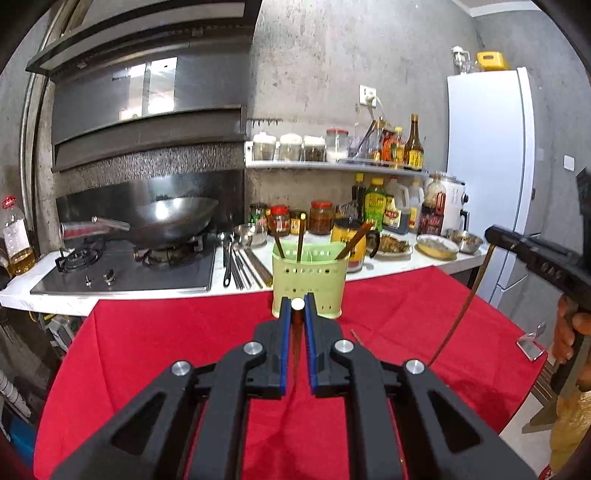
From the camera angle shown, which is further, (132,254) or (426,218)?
(426,218)

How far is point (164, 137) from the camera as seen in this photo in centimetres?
67.5

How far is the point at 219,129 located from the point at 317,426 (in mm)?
869

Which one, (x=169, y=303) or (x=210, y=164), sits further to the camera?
(x=210, y=164)

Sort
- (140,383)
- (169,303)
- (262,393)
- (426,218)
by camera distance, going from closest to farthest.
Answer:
(262,393), (140,383), (169,303), (426,218)

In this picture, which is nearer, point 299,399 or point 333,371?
point 333,371

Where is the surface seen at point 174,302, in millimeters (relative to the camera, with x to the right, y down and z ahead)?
(-274, 138, 452)

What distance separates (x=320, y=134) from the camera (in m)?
0.859

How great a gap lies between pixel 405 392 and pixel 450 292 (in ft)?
1.997

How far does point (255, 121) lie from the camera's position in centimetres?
78.0

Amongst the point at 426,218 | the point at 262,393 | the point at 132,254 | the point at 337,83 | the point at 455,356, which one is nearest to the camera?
the point at 262,393

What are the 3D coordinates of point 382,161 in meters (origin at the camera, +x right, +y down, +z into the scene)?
(0.351, -0.319, 0.846)

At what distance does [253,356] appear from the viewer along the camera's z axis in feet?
0.242

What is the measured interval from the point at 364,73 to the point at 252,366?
3.675 ft

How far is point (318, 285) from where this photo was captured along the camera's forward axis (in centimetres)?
41.4

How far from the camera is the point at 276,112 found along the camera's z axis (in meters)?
0.786

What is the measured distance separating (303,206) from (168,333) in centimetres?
72.1

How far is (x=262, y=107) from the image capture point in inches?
30.14

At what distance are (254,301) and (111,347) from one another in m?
0.329

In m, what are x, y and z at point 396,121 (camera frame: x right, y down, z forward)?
(0.481, -0.570, 0.911)

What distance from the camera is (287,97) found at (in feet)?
2.538

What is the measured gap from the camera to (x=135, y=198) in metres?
0.743

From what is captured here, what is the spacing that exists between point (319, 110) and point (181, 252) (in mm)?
736
